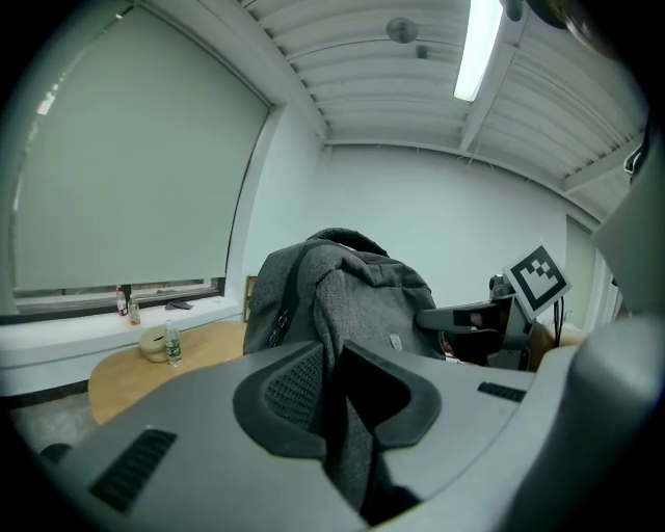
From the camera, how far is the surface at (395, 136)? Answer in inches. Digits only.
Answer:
79.2
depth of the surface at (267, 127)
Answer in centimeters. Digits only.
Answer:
146.2
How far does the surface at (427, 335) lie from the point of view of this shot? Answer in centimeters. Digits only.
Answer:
18.4
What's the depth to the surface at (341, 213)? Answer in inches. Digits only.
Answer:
97.8
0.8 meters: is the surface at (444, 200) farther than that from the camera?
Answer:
yes
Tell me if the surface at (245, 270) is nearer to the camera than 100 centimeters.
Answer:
no
